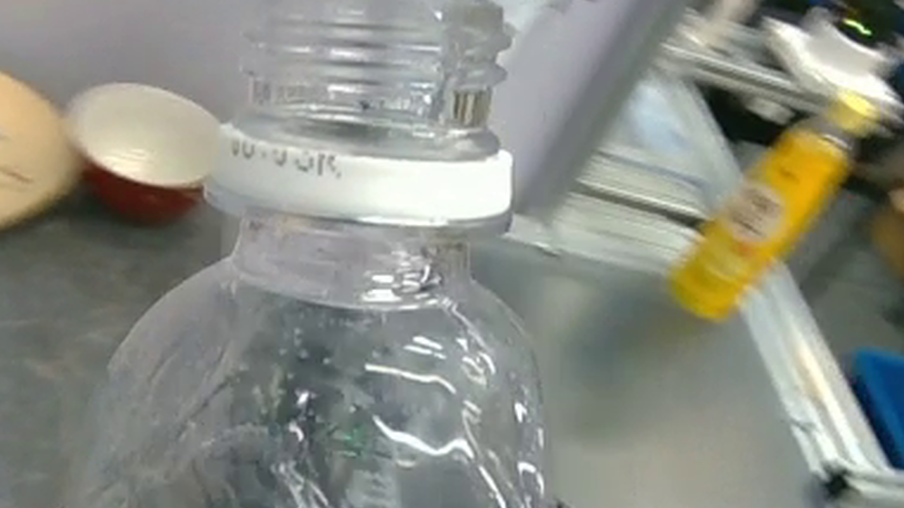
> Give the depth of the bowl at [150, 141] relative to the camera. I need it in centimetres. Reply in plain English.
Relative to the camera, the bowl at [150, 141] sits at a depth of 71.7 centimetres.
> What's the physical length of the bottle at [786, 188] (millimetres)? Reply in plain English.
The longest side of the bottle at [786, 188] is approximately 221 millimetres.
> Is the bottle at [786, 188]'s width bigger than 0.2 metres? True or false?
False
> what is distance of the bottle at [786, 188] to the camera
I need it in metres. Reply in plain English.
The bottle at [786, 188] appears at a camera distance of 0.759 metres.
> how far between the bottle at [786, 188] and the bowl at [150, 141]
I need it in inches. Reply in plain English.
The Euclidean distance from the bottle at [786, 188] to the bowl at [150, 141] measures 20.3 inches.
